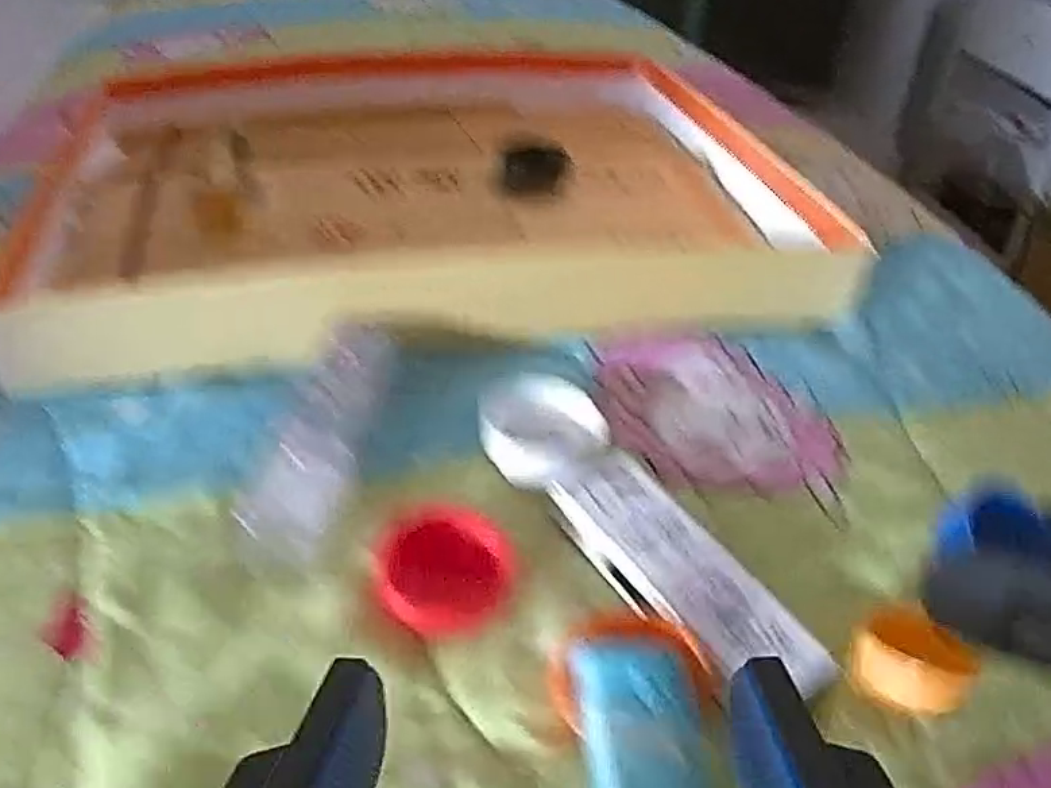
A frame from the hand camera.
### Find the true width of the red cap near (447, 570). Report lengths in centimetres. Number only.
3.2

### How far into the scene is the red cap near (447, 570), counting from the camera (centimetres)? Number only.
19.1

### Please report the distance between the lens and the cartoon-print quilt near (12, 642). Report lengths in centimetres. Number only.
15.7

